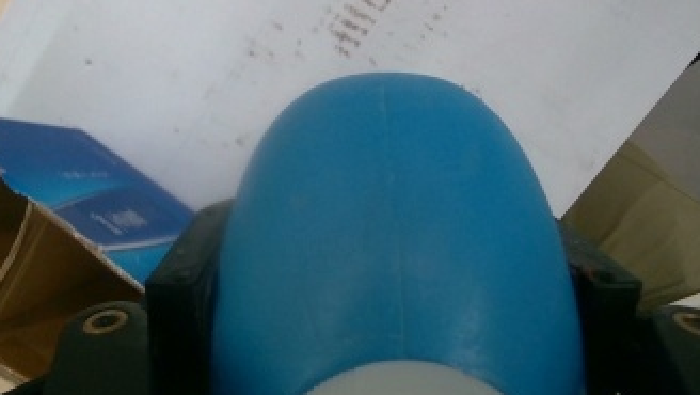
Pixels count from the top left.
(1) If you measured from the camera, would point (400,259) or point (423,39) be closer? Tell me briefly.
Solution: Closer: point (400,259)
